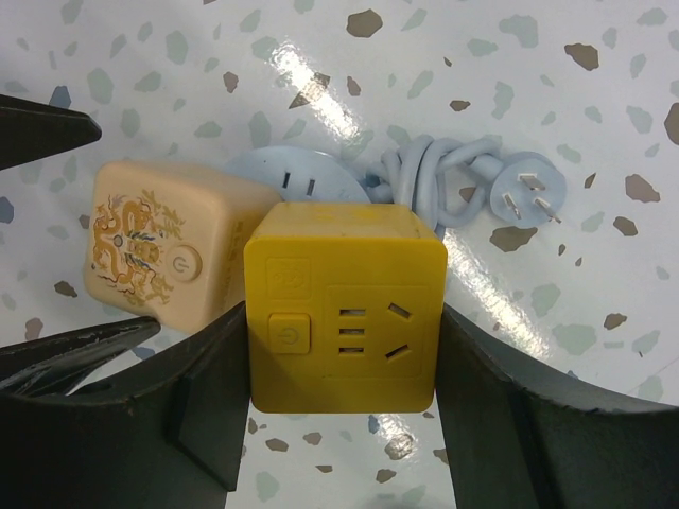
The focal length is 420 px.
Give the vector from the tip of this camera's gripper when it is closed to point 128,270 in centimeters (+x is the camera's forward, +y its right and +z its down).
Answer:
(0.6, -8.1, -1.4)

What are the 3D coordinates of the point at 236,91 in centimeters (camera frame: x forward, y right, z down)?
(23.2, -6.2, -9.4)

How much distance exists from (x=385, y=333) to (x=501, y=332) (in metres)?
0.13

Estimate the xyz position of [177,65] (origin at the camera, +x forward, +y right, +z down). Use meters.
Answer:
(0.232, -0.096, -0.110)

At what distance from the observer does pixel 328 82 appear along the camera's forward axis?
22.7cm

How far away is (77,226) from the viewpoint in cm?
24.8

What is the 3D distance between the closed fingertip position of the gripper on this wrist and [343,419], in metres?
0.13

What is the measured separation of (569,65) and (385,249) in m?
0.17

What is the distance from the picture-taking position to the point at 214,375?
98 mm

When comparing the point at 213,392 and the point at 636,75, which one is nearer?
the point at 213,392

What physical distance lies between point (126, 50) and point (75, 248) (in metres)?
0.12

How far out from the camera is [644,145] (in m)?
0.22

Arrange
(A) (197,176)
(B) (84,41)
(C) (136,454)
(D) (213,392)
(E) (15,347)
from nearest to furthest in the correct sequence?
(C) (136,454), (D) (213,392), (E) (15,347), (A) (197,176), (B) (84,41)

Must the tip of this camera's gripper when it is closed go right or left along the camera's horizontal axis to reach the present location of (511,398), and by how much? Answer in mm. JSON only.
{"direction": "right", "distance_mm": 30}

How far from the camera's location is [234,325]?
11.8cm

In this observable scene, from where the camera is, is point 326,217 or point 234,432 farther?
point 326,217

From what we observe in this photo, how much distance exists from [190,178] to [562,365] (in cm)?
21.7

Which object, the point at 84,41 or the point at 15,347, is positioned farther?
the point at 84,41

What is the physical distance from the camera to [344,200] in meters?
0.20

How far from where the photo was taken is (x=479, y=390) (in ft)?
0.30

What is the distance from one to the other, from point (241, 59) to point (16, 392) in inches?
7.39

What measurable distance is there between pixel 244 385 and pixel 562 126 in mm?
205

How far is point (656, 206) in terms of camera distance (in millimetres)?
221

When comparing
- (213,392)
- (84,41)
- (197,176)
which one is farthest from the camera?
(84,41)

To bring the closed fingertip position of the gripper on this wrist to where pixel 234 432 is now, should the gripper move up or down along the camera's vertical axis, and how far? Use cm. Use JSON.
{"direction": "down", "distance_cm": 2.9}

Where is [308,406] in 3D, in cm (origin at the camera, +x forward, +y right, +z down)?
(13.0, -1.2, 4.5)

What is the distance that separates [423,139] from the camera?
191 millimetres
